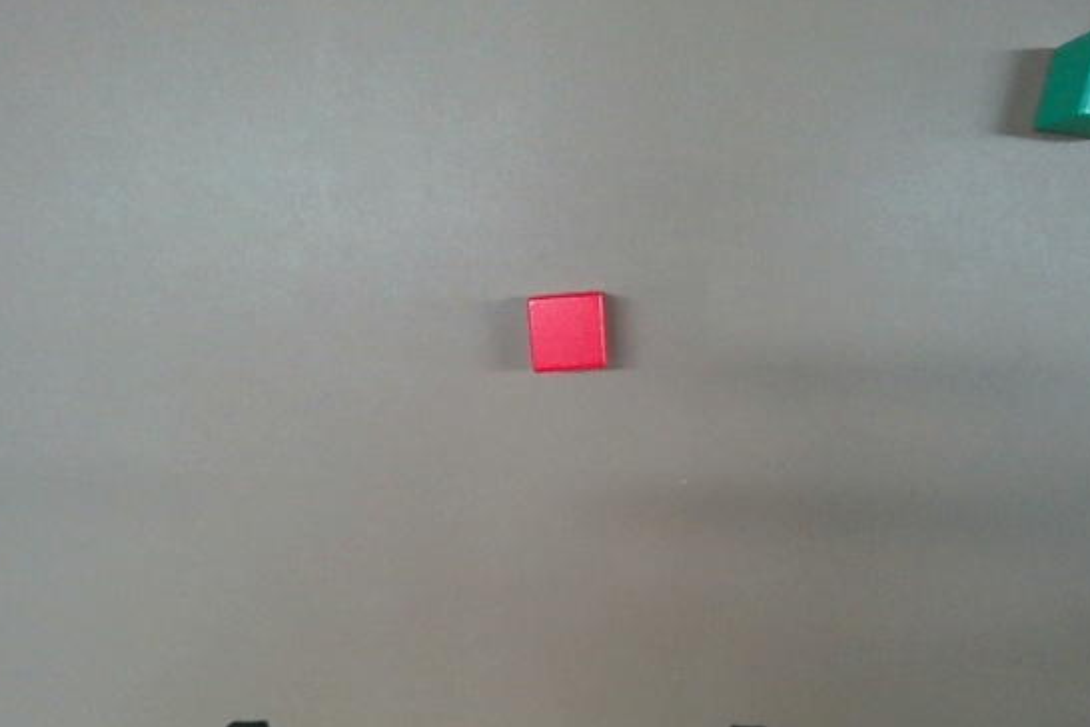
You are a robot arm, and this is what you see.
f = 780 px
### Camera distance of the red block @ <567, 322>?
Maybe 509 mm.

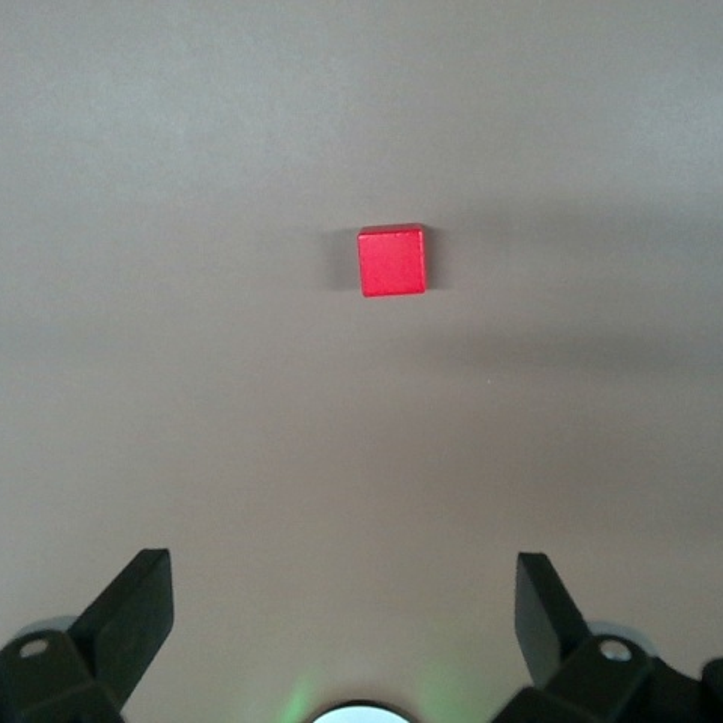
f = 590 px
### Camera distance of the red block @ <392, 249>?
Maybe 444 mm.

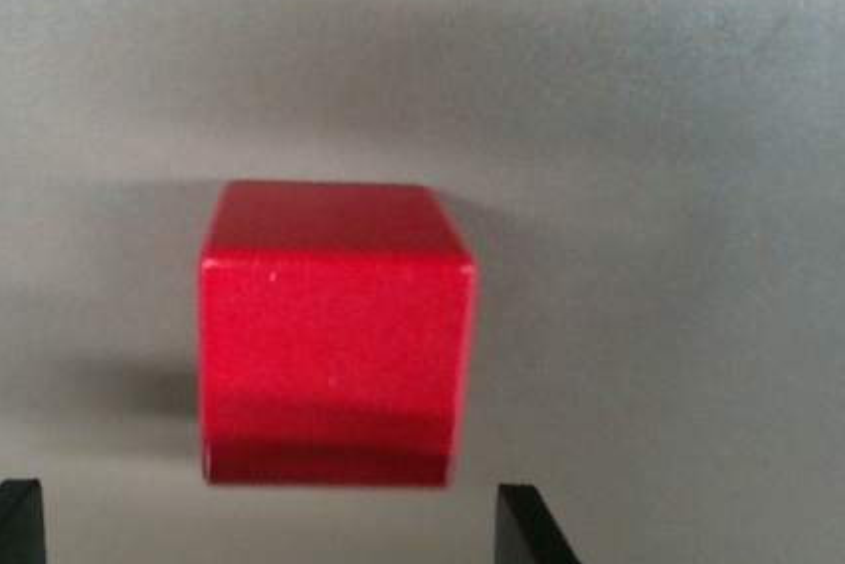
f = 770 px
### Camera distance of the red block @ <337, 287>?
Maybe 135 mm.

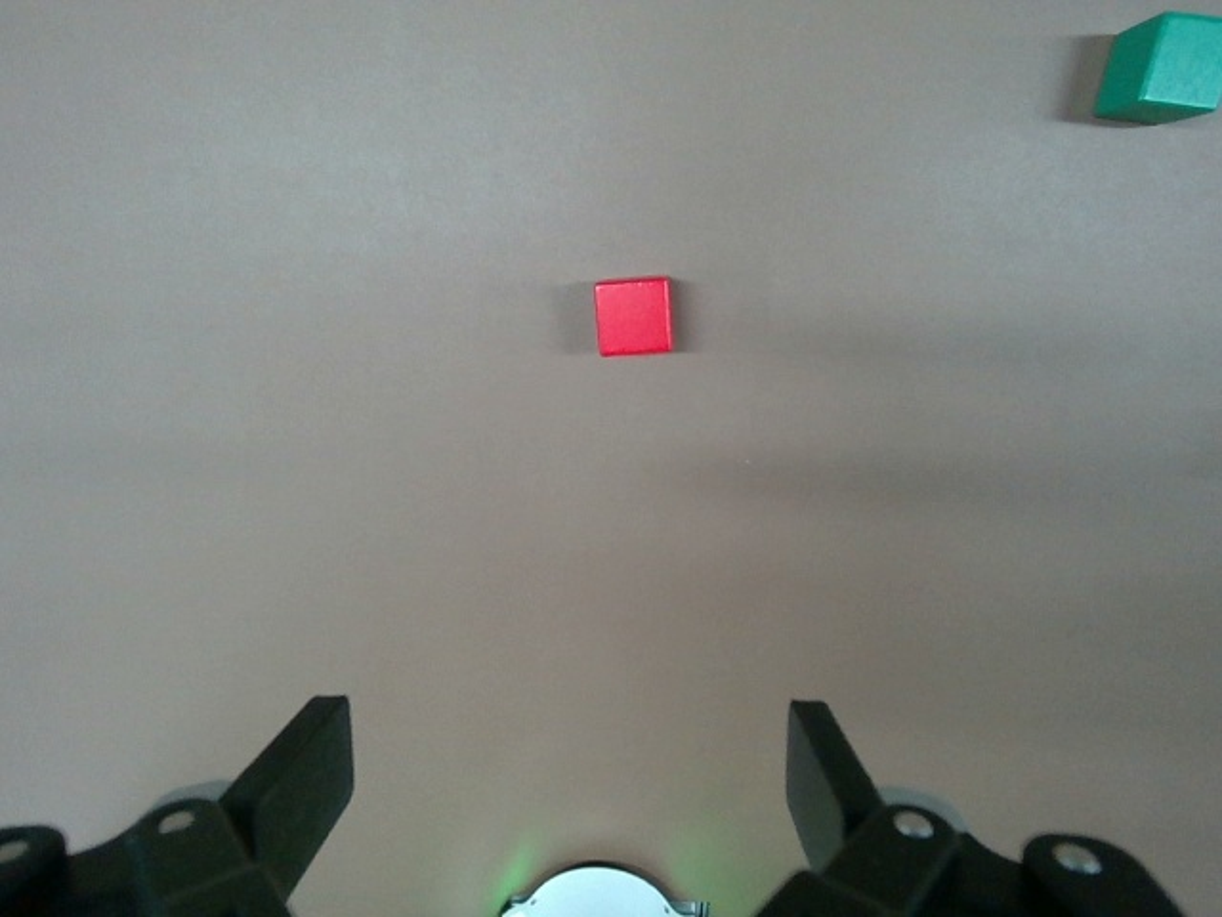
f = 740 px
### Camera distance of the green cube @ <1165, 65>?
Maybe 442 mm.

